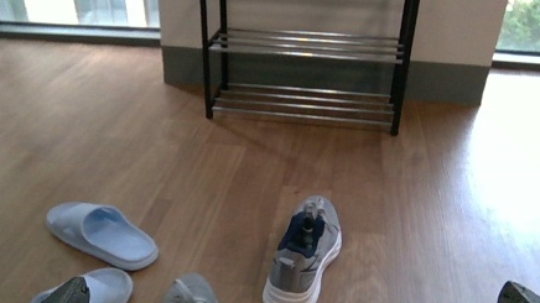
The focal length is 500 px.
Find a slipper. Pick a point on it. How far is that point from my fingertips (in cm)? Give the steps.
Where the fingertips would meet: at (291, 294), depth ≈ 10.0 cm
Slipper: at (97, 230), depth ≈ 84.2 cm
Ahead = object depth - fingertip depth = 84.2 - 10.0 = 74.2 cm
Right of the fingertips ≈ -27.4 cm
Down from the fingertips ≈ 5.7 cm
Total distance = √(ahead² + right² + down²) = √(74.2² + (-27.4)² + 5.7²) = 79.3 cm
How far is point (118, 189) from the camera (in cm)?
102.1
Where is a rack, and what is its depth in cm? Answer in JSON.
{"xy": [364, 45], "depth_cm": 132.4}
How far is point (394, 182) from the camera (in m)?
1.06
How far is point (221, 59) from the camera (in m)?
1.44
